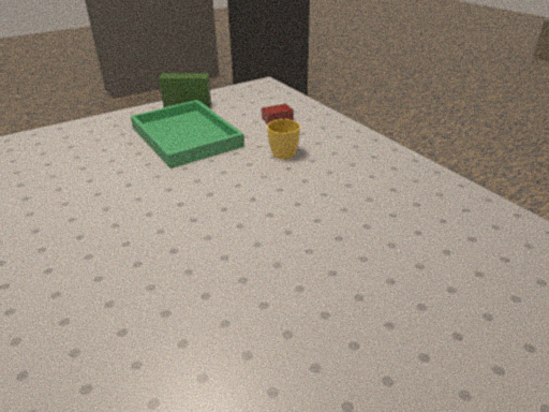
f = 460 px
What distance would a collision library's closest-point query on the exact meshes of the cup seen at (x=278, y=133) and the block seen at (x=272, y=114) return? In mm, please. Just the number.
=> 88
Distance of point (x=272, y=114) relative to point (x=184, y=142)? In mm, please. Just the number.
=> 168
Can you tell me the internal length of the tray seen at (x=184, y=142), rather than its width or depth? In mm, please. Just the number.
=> 169
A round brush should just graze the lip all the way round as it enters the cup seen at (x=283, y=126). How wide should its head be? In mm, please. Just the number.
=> 49
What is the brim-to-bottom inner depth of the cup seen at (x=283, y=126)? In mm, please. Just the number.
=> 46
